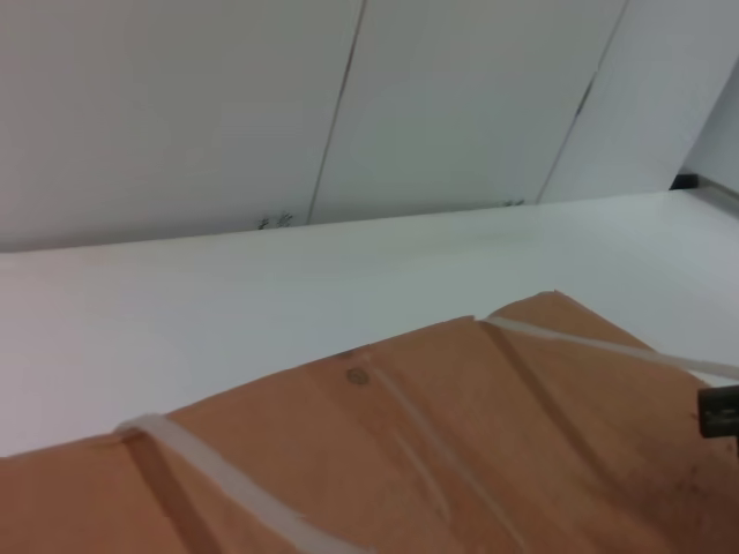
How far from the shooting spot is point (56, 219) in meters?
0.618

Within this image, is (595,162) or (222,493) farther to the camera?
(595,162)

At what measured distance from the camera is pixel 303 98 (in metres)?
0.696

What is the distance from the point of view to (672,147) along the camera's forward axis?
1.148 meters

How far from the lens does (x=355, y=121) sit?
2.454 feet

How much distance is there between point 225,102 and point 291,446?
345mm

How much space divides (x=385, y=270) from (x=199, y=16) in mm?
293

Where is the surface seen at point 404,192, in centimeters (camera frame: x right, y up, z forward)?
(5.2, 10.7, 85.1)

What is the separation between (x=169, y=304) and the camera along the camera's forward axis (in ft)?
1.883

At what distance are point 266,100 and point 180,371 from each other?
0.964 feet

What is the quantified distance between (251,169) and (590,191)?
592 millimetres

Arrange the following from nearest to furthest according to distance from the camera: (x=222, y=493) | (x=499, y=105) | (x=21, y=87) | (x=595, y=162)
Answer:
(x=222, y=493), (x=21, y=87), (x=499, y=105), (x=595, y=162)

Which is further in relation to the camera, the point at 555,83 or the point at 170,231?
the point at 555,83

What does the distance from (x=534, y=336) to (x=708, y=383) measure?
165mm

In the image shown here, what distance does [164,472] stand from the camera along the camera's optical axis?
0.413 m

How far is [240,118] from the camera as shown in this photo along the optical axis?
669 mm

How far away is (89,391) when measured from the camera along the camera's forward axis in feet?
1.527

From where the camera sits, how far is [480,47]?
78.9 centimetres

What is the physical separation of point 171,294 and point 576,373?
35.5 cm

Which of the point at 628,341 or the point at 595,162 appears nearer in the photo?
the point at 628,341

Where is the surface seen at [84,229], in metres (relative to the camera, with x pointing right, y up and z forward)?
(-0.249, 0.046, 0.638)

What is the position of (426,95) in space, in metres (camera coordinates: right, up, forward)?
(0.072, 0.206, 0.784)

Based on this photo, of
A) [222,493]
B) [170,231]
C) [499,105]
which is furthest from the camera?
[499,105]
